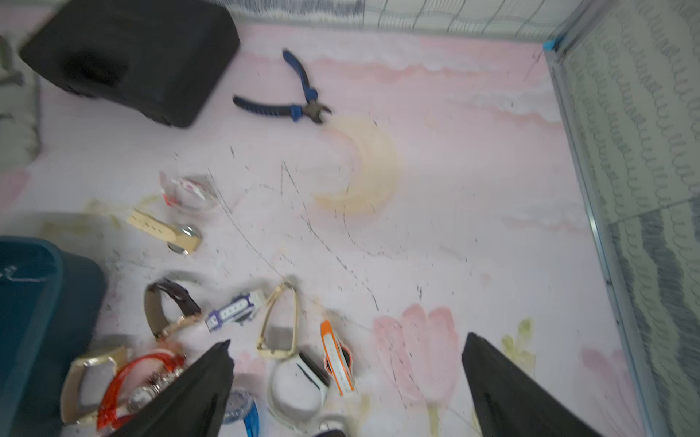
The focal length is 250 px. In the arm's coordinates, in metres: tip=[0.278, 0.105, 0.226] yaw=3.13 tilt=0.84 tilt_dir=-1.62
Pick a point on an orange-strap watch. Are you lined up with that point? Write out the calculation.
Orange-strap watch: pixel (337, 359)
Spot straight below the gripper: (339, 328)
Gap right in the picture ≈ -0.002 m
Gap up in the picture ≈ -0.027 m
Picture right, in the arm's axes = (cos(yaw), sin(yaw)) = (cos(3.13), sin(3.13)) = (-1.000, 0.012)
Picture up, in the arm's axes = (-sin(yaw), cos(yaw)) = (-0.012, -1.000)
Move = gap right × picture right + gap up × picture up = -0.002 × (-1.000, 0.012) + (-0.027) × (-0.012, -1.000) = (0.002, 0.027) m
Target = tip + move = (0.278, 0.105) + (0.002, 0.027) = (0.280, 0.132) m
Distance to move = √(0.002² + 0.027²) = 0.027 m
Lined up (within 0.02 m)? 0.027 ≥ 0.02, so no
